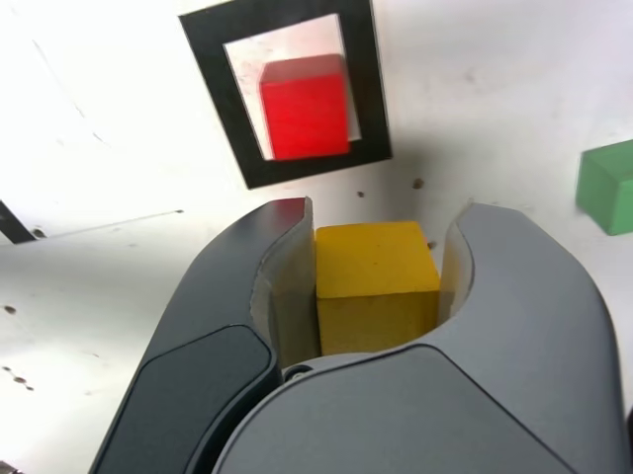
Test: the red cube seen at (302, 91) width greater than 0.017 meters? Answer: yes
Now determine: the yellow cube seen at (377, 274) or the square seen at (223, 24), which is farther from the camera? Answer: the square
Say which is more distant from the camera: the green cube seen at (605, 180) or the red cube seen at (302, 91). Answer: the green cube
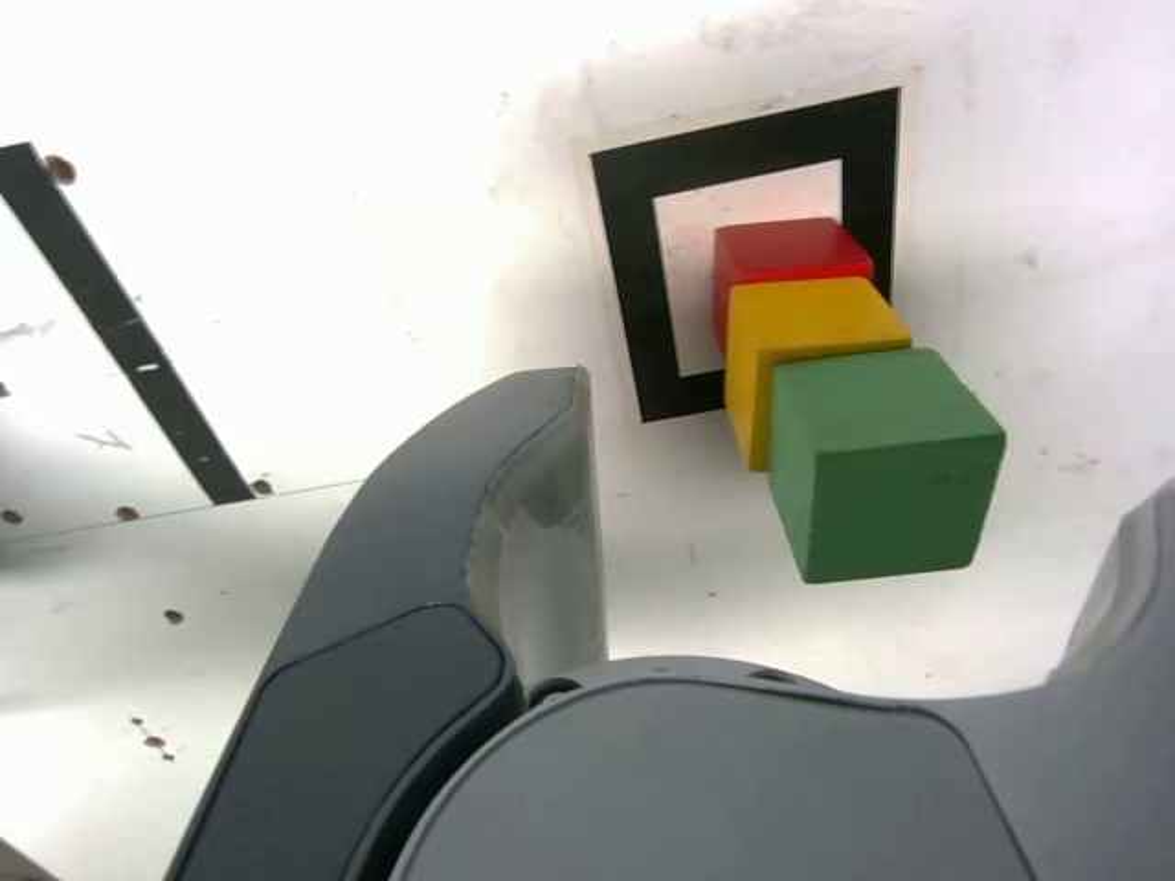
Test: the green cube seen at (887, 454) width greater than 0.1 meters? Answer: no
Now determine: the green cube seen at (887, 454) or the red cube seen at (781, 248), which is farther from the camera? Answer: the red cube
